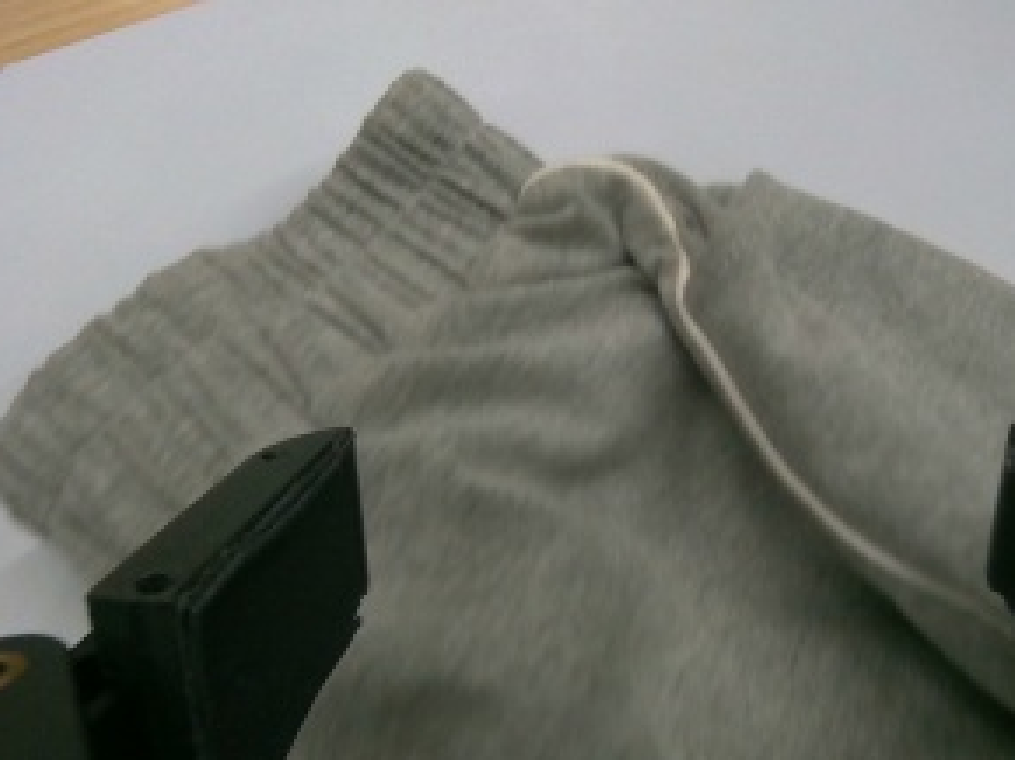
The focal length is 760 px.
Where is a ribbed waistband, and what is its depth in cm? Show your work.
Pixel: (260, 330)
Endpoints: (22, 520), (510, 138)
Span in the image = √((510 - 22)² + (520 - 138)²) = 620 px
True span ≈ 16.1 cm
Distance = focal length · true span / span in the image = 760 · 16.1 / 620 = 19.7 cm
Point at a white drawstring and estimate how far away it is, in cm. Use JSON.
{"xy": [757, 439], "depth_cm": 18.2}
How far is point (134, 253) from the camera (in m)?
0.202
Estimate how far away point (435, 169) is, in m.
0.222
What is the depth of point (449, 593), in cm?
15.6
